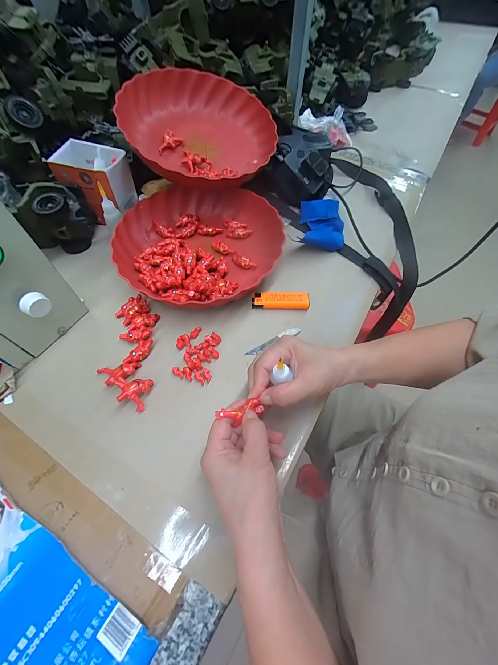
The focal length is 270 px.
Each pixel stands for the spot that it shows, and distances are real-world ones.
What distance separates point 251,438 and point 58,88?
0.608m

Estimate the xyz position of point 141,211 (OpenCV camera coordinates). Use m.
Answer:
(-0.174, -0.195, 0.435)

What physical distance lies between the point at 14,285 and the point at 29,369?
111 millimetres

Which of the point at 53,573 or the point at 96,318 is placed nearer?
the point at 53,573

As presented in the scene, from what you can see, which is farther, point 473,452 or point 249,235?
point 249,235

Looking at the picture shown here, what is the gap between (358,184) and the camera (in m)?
0.572

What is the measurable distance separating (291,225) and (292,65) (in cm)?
45.2

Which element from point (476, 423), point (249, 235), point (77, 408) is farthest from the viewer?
point (249, 235)

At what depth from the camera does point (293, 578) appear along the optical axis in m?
0.206

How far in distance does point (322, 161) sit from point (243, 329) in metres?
0.348

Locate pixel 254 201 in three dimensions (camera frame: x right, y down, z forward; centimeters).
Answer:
(0.9, -21.4, 44.1)

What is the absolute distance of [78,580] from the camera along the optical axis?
0.229 metres

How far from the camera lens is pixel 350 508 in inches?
10.92

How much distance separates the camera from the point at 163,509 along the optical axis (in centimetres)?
25.8

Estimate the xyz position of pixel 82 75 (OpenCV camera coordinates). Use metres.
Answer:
(-0.292, -0.451, 0.473)

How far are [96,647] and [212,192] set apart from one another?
0.528 meters

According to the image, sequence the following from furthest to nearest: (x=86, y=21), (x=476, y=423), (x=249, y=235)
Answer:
(x=86, y=21) → (x=249, y=235) → (x=476, y=423)

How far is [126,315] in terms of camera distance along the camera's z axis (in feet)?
1.194

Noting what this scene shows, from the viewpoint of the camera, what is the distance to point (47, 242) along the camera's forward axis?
1.409ft

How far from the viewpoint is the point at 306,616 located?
0.636 feet

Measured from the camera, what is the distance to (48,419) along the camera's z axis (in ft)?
0.976

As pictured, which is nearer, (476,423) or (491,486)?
(491,486)
